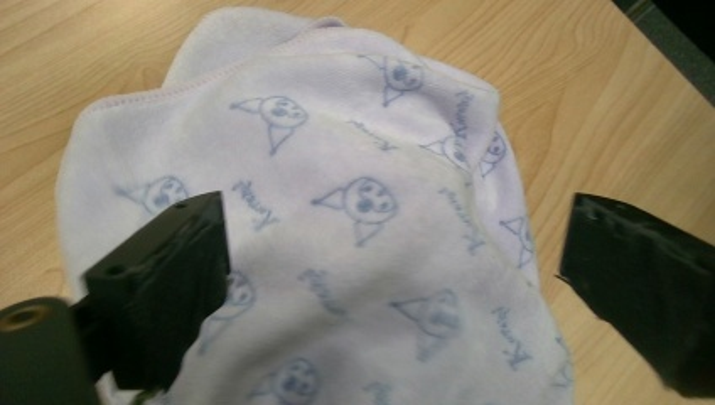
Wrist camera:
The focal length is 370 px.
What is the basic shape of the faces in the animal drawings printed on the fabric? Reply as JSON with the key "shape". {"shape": "round"}
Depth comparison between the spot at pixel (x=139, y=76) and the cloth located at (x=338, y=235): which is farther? spot at pixel (x=139, y=76)
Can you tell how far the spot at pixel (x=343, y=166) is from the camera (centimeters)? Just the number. 13.8
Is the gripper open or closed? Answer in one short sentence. The gripper is open.
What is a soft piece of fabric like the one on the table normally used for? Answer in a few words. Wiping or drying things
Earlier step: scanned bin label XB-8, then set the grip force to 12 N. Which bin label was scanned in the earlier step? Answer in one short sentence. The bin label scanned was XB-8.
